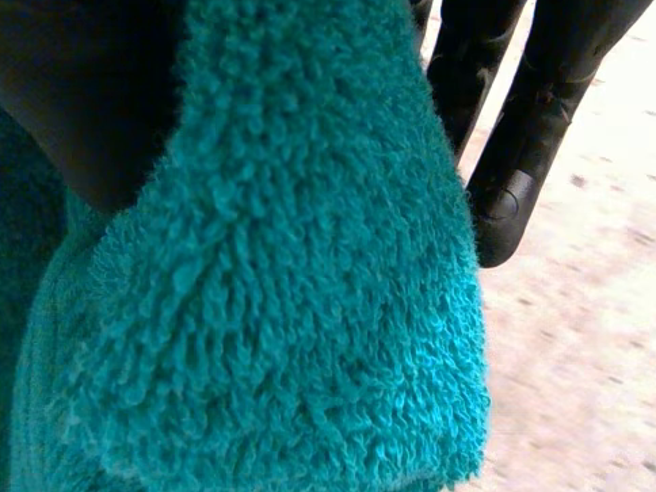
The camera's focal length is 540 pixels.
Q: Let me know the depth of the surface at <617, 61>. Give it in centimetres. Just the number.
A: 53.5
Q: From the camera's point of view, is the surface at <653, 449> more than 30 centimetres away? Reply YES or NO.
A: YES
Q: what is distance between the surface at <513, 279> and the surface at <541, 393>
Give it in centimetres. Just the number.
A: 9.8
